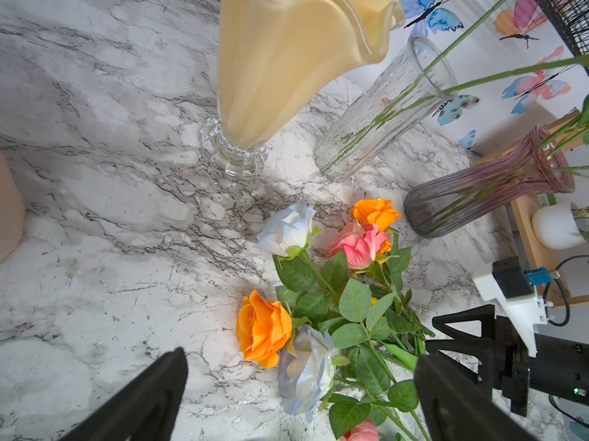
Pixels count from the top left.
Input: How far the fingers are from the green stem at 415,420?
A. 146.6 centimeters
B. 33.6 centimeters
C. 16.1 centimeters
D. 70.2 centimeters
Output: B
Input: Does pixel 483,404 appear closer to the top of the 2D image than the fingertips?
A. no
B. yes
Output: A
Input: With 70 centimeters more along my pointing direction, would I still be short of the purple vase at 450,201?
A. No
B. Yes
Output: A
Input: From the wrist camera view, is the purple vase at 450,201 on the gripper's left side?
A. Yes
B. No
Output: B
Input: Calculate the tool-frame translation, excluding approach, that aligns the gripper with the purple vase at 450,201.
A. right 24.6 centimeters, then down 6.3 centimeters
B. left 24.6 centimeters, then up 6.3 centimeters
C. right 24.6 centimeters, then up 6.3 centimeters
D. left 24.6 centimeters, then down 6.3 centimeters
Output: A
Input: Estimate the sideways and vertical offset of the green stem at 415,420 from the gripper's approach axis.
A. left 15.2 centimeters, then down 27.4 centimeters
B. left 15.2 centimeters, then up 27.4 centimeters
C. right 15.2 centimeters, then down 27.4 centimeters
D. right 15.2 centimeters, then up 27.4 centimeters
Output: C
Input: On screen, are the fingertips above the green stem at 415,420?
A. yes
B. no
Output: A
